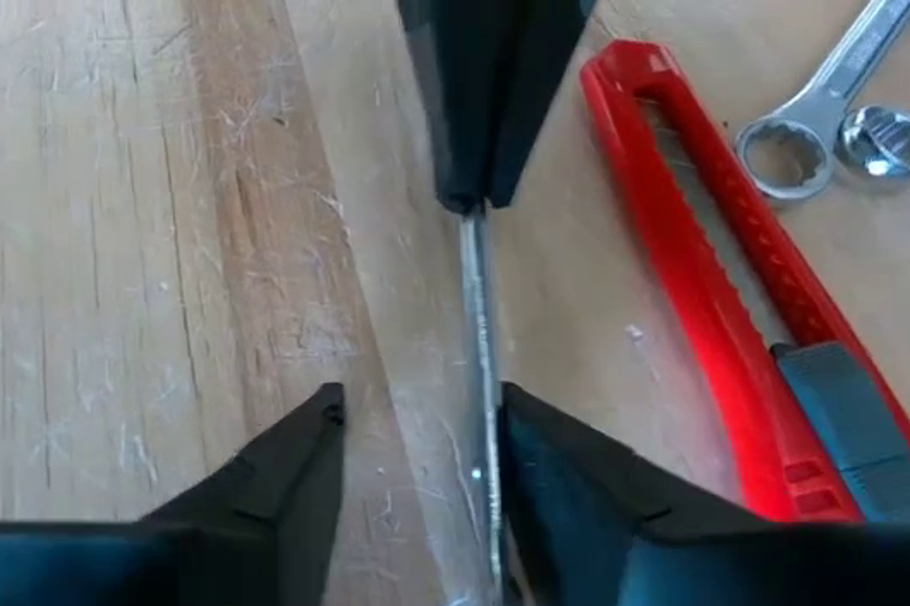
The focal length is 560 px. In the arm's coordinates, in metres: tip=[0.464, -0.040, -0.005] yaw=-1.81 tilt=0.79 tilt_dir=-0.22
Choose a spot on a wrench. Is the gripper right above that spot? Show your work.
Wrench: pixel (800, 126)
Spot straight below the gripper: (425, 413)
Error right in the picture ~ 0.095 m
Error up in the picture ~ 0.071 m
Picture right, in the arm's axes = (cos(yaw), sin(yaw)) = (cos(-1.81), sin(-1.81)) = (-0.237, -0.972)
Picture up, in the arm's axes = (-sin(yaw), cos(yaw)) = (0.972, -0.237)
Move = error right * picture right + error up * picture up = 0.095 * (-0.237, -0.972) + 0.071 * (0.972, -0.237) = (0.046, -0.109) m
Goal = tip + move = (0.464, -0.040) + (0.046, -0.109) = (0.510, -0.149) m
Length of the move = sqrt(0.046**2 + (-0.109)**2) = 0.118 m
Lined up (within 0.02 m)? 0.118 >= 0.02, so no
